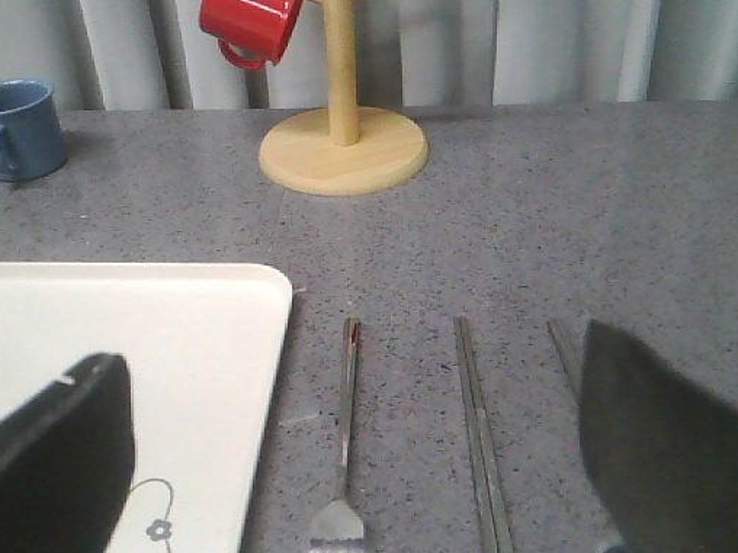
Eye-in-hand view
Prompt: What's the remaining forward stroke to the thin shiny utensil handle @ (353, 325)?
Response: approximately 28.8 centimetres

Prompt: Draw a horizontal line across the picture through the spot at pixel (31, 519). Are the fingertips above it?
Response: yes

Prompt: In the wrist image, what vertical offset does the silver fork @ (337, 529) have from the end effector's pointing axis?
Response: down 18.3 centimetres

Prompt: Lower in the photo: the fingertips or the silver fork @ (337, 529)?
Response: the silver fork @ (337, 529)

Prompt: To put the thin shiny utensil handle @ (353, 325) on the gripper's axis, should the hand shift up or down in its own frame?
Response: down

